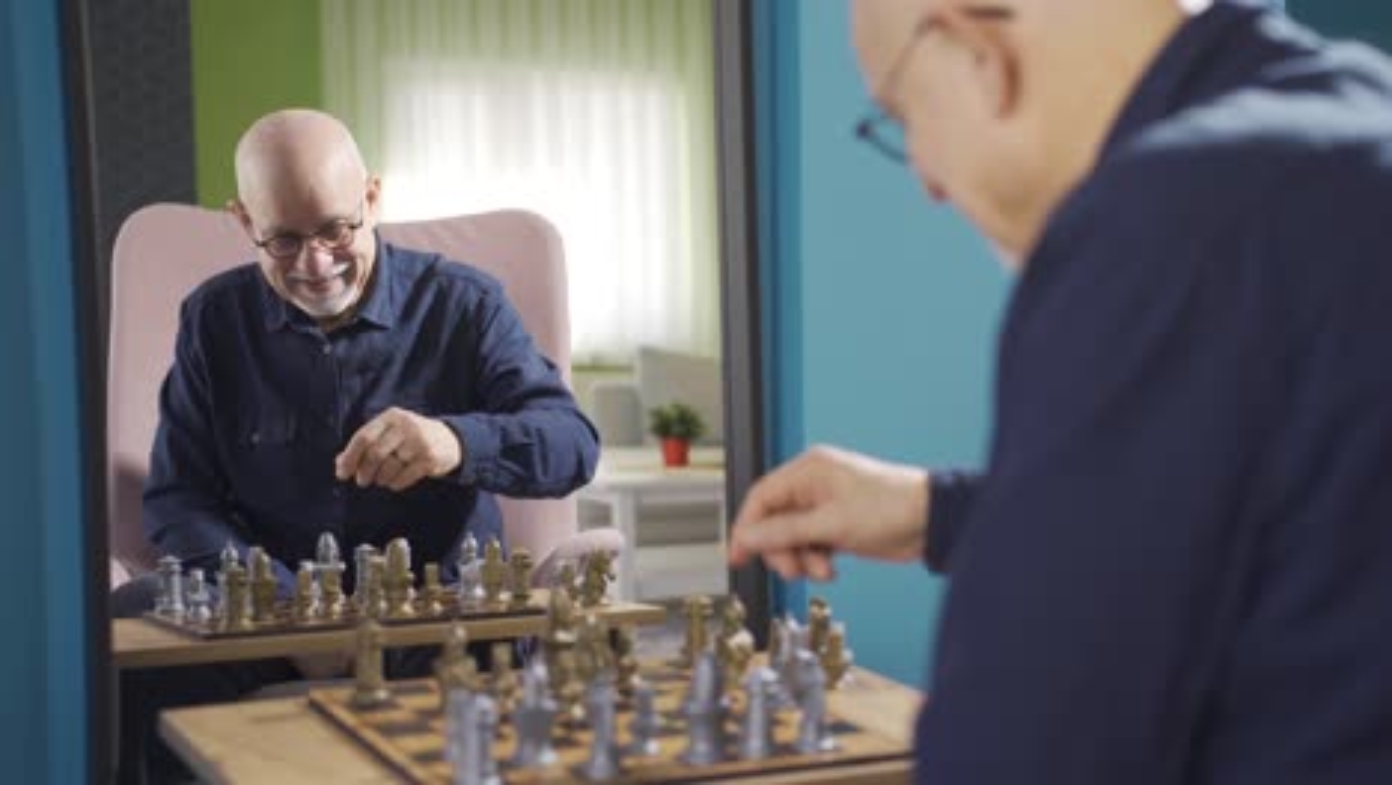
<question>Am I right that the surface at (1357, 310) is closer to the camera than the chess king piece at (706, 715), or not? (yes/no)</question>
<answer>Yes</answer>
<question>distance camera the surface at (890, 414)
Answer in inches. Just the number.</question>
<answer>90.6</answer>
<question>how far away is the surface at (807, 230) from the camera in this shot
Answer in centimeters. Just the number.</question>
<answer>232.6</answer>
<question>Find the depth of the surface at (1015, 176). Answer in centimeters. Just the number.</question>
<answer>138.3</answer>
